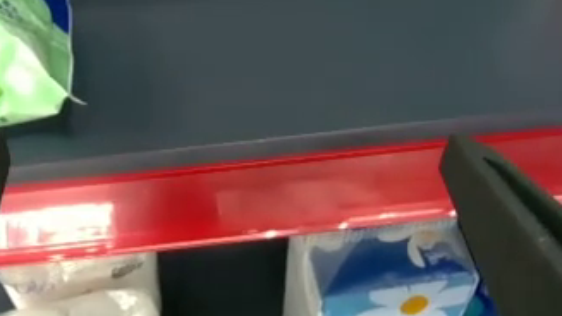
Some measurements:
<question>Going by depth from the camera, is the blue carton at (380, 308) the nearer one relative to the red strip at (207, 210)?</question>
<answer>nope</answer>
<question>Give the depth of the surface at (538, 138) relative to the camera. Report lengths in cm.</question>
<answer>Somewhere near 29.8 cm.</answer>
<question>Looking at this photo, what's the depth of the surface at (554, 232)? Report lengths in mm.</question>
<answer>That's 109 mm.</answer>
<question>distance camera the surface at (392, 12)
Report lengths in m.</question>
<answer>The surface at (392, 12) sits about 0.367 m away.</answer>
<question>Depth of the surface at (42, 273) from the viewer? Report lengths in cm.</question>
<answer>Somewhere near 52.6 cm.</answer>
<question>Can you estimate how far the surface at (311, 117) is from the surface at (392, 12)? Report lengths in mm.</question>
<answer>115 mm</answer>
